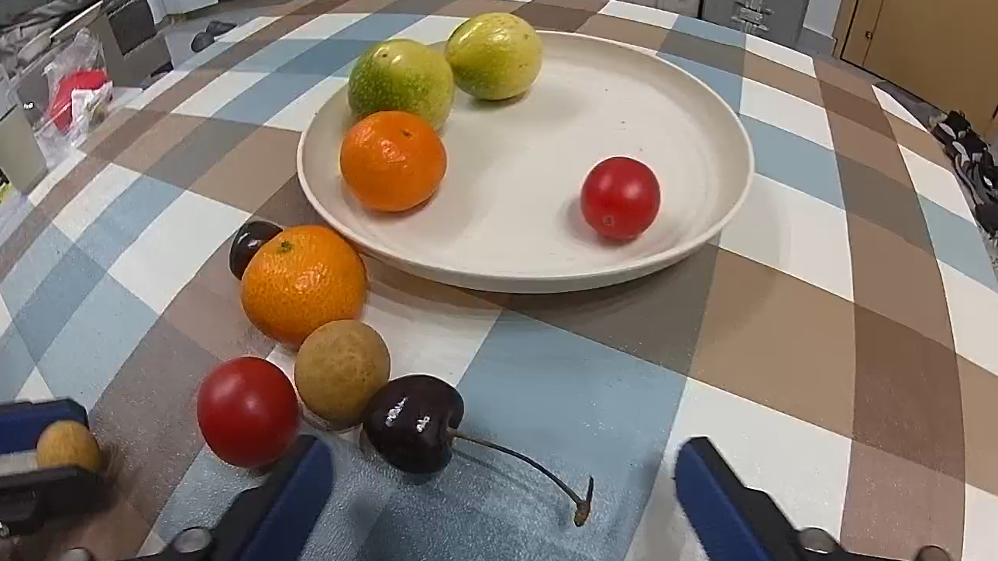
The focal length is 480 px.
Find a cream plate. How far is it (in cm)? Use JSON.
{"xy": [713, 122], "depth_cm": 19.9}
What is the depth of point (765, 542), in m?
0.066
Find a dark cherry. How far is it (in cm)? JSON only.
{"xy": [414, 421], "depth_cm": 11.6}
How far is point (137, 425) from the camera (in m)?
0.135
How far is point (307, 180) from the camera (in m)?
0.165
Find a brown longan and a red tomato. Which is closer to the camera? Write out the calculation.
Brown longan: at (341, 372), depth ≈ 12.2 cm
Red tomato: at (619, 197), depth ≈ 15.6 cm
Depths: 12.2 < 15.6
Closer to the camera: brown longan
